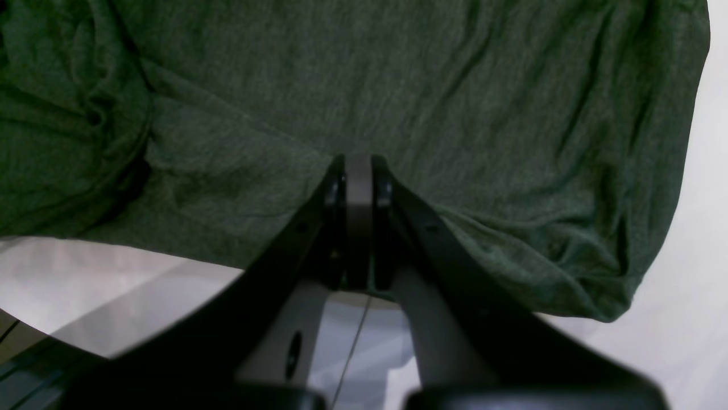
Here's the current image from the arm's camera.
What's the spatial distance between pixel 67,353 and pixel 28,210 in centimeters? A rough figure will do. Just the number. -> 8
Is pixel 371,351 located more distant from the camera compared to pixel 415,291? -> yes
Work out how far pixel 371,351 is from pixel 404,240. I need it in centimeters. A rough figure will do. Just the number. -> 12
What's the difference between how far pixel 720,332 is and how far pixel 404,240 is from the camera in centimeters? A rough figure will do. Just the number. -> 10
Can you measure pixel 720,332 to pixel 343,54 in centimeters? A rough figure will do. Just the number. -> 27
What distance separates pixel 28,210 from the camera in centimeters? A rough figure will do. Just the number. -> 16
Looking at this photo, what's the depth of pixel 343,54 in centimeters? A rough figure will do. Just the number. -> 16
